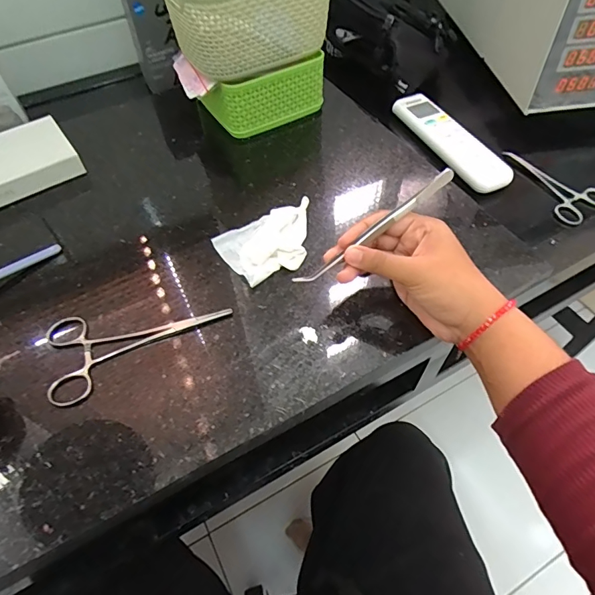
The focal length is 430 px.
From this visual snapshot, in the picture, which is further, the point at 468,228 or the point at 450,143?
the point at 450,143

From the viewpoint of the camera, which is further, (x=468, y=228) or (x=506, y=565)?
(x=506, y=565)

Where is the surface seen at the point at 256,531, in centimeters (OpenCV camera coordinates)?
(-8.9, 50.3, 91.7)

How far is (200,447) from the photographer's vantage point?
0.981 ft

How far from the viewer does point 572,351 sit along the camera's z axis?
99.2 centimetres

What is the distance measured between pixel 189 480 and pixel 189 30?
397 millimetres

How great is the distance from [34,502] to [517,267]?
414mm

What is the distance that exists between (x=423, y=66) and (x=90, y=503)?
1.856ft

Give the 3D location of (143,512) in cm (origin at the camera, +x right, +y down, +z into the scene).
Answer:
(-10.6, 14.7, 29.1)

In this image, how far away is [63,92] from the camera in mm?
595

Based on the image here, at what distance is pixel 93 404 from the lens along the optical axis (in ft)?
1.048

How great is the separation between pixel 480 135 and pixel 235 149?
318 millimetres

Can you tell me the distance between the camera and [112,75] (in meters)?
0.603

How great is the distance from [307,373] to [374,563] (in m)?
0.276

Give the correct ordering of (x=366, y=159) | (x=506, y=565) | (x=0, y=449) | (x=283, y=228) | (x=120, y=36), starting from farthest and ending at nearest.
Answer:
(x=506, y=565), (x=120, y=36), (x=366, y=159), (x=283, y=228), (x=0, y=449)

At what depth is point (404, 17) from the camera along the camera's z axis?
52.0 centimetres

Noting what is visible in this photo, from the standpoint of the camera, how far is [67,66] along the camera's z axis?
0.586 meters

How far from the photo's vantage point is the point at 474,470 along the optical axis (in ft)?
3.288

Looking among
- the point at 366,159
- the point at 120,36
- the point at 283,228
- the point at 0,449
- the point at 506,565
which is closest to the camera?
the point at 0,449

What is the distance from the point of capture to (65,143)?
440 millimetres

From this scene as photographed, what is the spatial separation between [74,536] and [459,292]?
0.300 metres

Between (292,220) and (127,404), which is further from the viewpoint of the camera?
(292,220)

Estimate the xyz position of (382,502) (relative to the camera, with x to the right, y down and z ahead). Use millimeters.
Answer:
(105, 253, 525)
